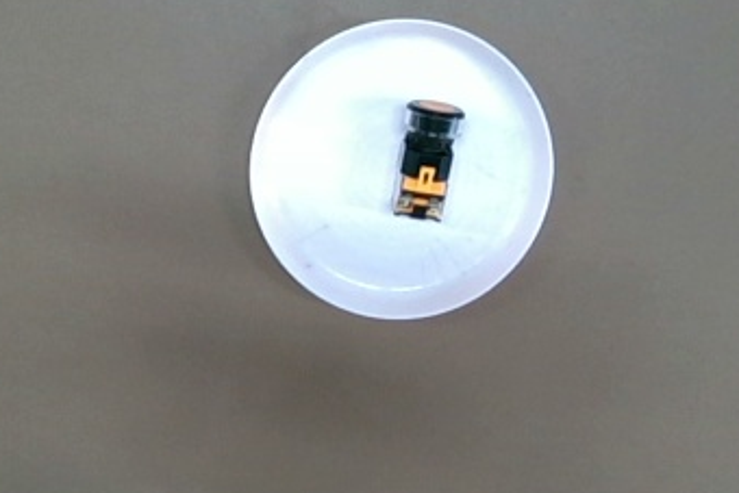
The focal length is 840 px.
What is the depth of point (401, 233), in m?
0.541
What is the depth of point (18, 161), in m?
0.545
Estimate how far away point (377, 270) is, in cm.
54.6
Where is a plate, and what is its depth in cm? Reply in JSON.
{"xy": [331, 129], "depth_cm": 52.5}
